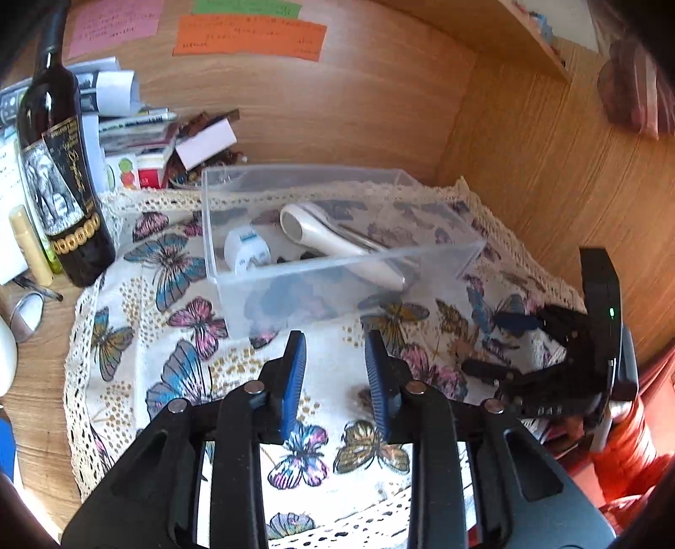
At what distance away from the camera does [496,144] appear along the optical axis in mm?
367

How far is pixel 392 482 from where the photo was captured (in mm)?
126

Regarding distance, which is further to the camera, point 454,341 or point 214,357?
point 454,341

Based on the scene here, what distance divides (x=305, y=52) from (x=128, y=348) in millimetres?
402

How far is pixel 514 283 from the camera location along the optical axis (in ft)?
1.01

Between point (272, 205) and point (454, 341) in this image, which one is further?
point (272, 205)

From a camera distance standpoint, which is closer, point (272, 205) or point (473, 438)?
point (473, 438)

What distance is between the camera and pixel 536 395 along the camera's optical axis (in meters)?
0.13

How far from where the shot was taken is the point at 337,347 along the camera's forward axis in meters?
0.20

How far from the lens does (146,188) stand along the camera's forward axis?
0.21m

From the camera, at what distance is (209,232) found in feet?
0.51

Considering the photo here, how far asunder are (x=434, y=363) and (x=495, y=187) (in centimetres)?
36.4

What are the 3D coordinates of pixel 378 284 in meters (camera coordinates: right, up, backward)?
(0.032, -0.009, -0.205)

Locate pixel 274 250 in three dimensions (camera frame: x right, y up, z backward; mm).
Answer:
(-64, 23, -260)

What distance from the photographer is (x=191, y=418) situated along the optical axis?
0.06m

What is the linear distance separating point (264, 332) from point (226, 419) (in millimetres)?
129

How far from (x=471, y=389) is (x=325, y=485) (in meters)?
0.15

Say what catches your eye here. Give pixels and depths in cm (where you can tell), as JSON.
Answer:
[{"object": "wooden counter", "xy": [33, 379]}, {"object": "white plug adapter", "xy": [246, 254], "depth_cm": 20.5}, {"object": "dark bottle", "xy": [59, 178]}]
